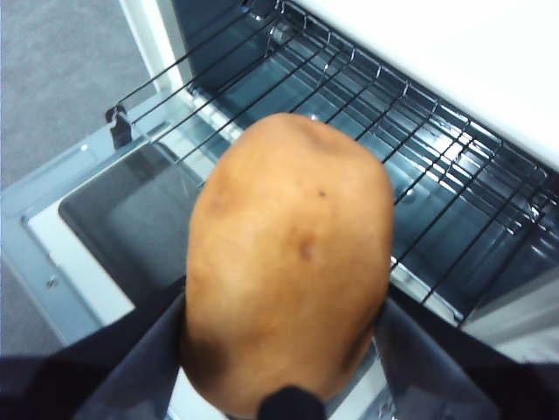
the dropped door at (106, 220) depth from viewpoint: 31.8 cm
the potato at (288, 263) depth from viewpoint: 8.9 cm
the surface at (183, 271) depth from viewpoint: 29.7 cm
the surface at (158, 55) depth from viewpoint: 29.5 cm
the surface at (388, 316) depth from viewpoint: 11.4 cm
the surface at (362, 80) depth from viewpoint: 34.2 cm
